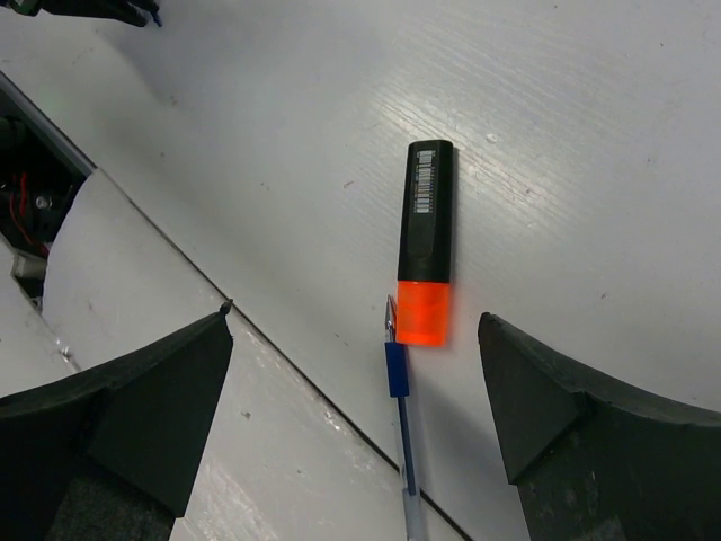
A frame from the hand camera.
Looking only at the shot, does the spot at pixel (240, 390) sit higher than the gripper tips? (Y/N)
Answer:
N
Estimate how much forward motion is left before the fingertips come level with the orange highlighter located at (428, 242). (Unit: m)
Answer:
0.07 meters
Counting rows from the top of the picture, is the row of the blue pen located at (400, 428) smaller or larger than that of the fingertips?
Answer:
larger
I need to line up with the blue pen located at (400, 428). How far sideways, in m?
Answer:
right by 0.02 meters
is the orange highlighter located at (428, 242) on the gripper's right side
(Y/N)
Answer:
Y
